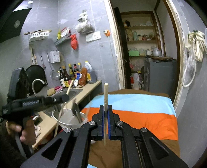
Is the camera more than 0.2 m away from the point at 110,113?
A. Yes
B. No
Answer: B. No
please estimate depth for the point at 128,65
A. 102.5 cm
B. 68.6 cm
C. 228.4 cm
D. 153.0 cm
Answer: D. 153.0 cm
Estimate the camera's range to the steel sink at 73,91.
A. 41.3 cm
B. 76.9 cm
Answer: B. 76.9 cm
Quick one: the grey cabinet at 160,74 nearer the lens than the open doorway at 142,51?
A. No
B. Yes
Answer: B. Yes
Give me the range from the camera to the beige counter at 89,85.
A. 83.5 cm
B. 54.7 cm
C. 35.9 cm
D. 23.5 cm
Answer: A. 83.5 cm
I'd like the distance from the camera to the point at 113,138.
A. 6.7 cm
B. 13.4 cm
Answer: A. 6.7 cm
